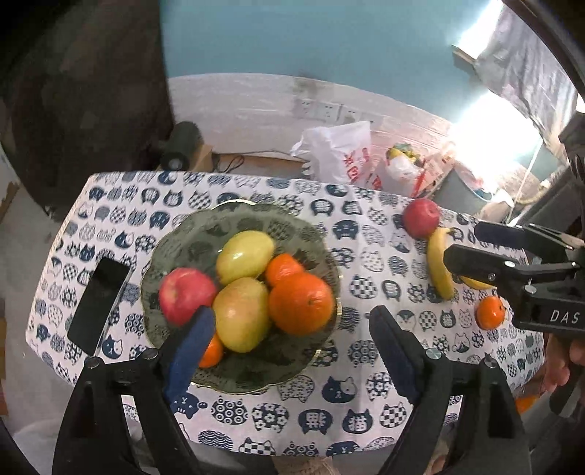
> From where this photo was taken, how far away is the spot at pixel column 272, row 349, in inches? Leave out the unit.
10.0
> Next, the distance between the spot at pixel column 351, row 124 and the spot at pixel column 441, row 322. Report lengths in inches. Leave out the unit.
28.1
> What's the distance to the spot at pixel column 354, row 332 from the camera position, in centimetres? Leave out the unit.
25.3
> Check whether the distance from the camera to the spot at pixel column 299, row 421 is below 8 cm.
no
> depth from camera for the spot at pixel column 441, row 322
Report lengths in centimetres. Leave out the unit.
29.1
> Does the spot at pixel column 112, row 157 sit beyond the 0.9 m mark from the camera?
no
